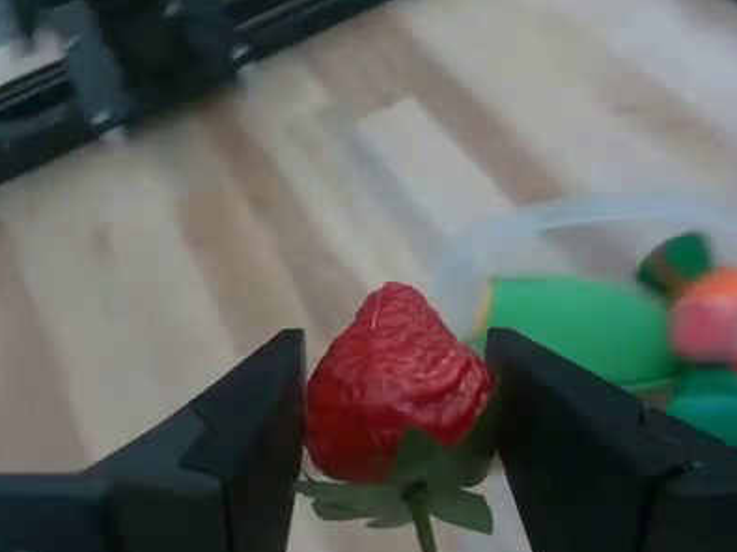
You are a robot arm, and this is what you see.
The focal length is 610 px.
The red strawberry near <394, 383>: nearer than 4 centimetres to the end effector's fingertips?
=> Yes.
